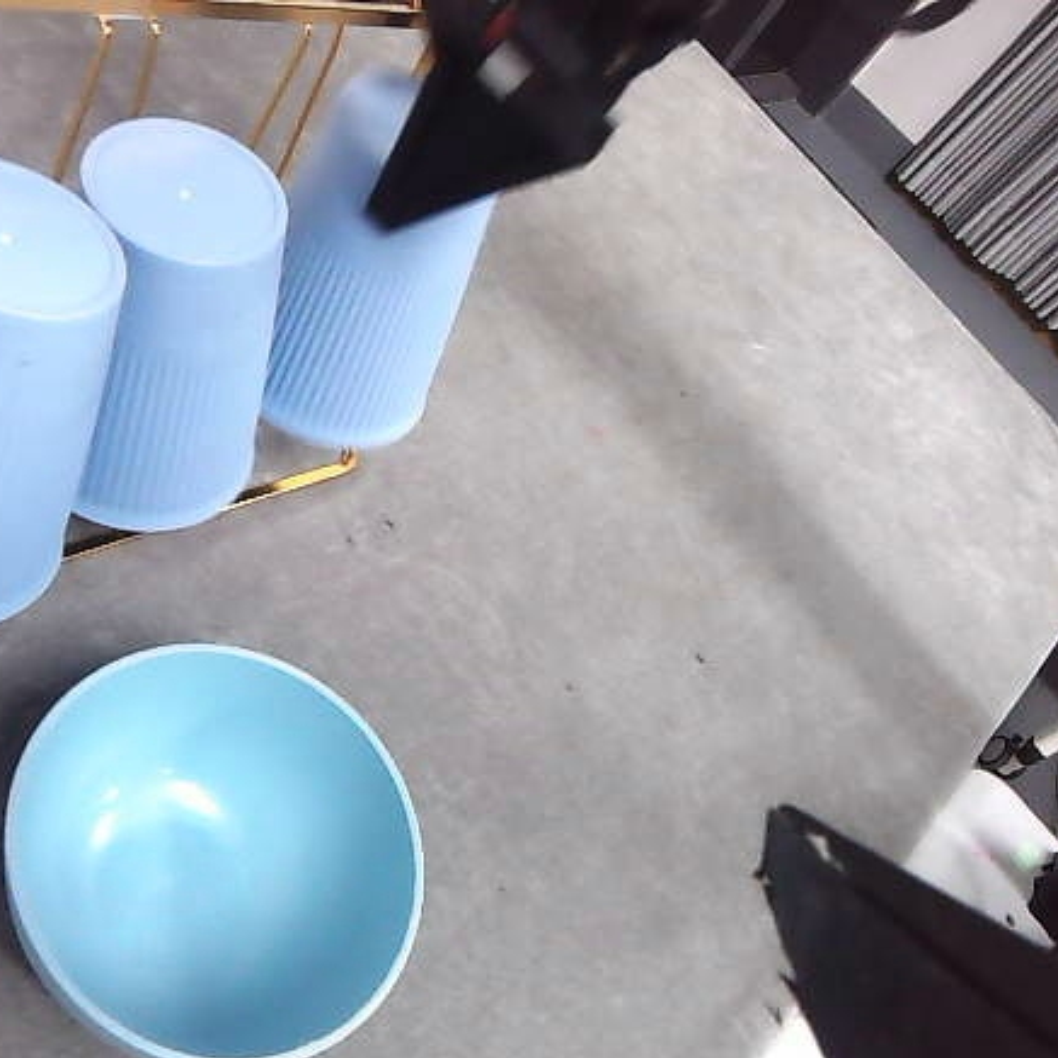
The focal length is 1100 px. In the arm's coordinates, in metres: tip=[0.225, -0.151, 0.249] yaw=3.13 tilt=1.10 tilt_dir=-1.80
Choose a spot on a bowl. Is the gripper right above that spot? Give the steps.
Bowl: at (211, 853)
Going straight down, the gripper lands: below the picture
Error right in the picture: about 0.033 m
Error up in the picture: about 0.101 m
Picture right, in the arm's axes = (cos(yaw), sin(yaw)) = (cos(3.13), sin(3.13)) = (-1.000, 0.012)
Picture up, in the arm's axes = (-sin(yaw), cos(yaw)) = (-0.012, -1.000)
Move = error right * picture right + error up * picture up = 0.033 * (-1.000, 0.012) + 0.101 * (-0.012, -1.000) = (-0.034, -0.101) m
Target = tip + move = (0.225, -0.151) + (-0.034, -0.101) = (0.191, -0.252) m
Distance to move = sqrt((-0.034)^2 + (-0.101)^2) = 0.107 m
Lined up (within 0.02 m)? 0.107 >= 0.02, so no
